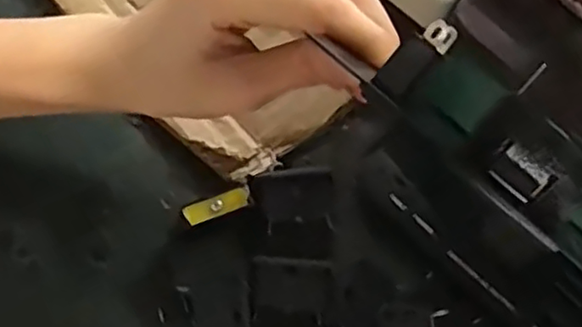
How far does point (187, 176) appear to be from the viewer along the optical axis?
31.2cm

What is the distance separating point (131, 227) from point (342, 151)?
0.356ft

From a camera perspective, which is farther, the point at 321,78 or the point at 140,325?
the point at 140,325

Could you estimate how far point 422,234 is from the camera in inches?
11.77

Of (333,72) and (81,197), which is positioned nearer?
(333,72)

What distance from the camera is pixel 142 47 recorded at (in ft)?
0.78

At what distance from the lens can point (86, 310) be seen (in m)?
0.28

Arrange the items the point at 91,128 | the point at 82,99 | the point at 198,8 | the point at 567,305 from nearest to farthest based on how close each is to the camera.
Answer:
the point at 198,8
the point at 82,99
the point at 567,305
the point at 91,128

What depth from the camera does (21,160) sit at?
12.23 inches

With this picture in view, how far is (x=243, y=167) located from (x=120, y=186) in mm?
61

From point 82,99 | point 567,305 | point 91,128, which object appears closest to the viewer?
point 82,99

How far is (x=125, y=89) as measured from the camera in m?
0.25

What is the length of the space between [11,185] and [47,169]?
18 millimetres

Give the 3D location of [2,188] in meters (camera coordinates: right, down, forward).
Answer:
(-0.138, 0.012, 0.305)

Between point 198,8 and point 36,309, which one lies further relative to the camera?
point 36,309

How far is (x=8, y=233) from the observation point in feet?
0.98

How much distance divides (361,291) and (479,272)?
0.180 feet

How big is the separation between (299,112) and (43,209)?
13.1cm

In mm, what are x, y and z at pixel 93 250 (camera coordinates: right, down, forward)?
(-92, 40, 298)

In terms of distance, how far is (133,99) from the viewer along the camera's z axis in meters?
0.26

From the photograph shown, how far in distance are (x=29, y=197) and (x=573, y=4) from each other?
25.8 cm

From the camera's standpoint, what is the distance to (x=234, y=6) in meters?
0.21

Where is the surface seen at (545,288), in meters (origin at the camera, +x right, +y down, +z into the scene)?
(0.114, 0.056, 0.291)
